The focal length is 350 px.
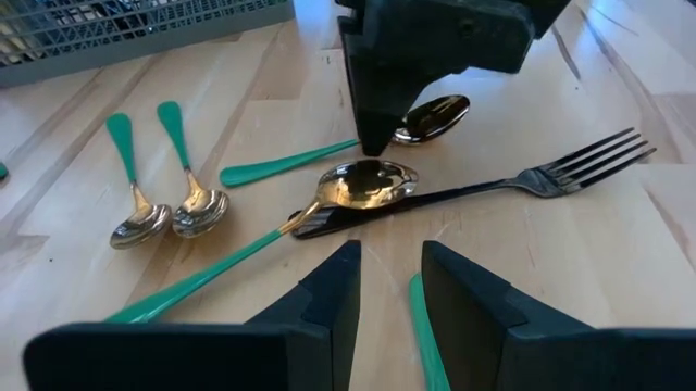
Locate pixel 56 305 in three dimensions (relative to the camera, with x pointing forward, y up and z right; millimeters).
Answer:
(181, -56, -153)

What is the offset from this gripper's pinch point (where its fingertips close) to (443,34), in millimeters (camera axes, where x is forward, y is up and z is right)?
(7, 74, 21)

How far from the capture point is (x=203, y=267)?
19.0cm

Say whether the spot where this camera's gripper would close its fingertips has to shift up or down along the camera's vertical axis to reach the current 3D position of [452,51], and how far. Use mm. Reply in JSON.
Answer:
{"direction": "up", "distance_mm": 70}

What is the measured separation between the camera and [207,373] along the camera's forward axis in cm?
3.7

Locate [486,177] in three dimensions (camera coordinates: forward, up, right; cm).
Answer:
(21.6, 1.3, 8.3)

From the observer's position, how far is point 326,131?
0.845 feet

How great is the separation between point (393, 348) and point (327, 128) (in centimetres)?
16.2

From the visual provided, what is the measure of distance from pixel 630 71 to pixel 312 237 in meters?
0.287

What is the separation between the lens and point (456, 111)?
0.789 feet

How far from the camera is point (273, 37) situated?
1.210 feet

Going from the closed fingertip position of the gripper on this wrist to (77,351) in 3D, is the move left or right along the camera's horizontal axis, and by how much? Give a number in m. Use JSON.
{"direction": "left", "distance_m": 0.038}

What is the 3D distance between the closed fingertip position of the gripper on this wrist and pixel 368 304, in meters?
0.068

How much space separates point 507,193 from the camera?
20.7cm

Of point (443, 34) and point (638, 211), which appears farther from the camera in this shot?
point (638, 211)

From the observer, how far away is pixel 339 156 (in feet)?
0.786

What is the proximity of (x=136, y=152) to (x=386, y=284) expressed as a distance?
21.0 centimetres

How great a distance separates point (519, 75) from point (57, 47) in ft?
1.400

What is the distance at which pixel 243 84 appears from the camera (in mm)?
312

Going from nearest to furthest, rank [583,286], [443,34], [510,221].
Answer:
[443,34] < [583,286] < [510,221]

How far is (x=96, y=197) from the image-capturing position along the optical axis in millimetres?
232

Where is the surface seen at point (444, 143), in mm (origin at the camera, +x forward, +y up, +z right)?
(240, 37, 63)

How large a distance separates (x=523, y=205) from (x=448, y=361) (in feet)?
0.504

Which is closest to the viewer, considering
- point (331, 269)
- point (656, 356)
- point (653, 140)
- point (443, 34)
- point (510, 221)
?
point (656, 356)

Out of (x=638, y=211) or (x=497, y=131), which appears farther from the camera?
(x=497, y=131)

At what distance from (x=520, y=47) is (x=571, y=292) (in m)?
0.116

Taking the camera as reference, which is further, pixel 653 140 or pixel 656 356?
pixel 653 140
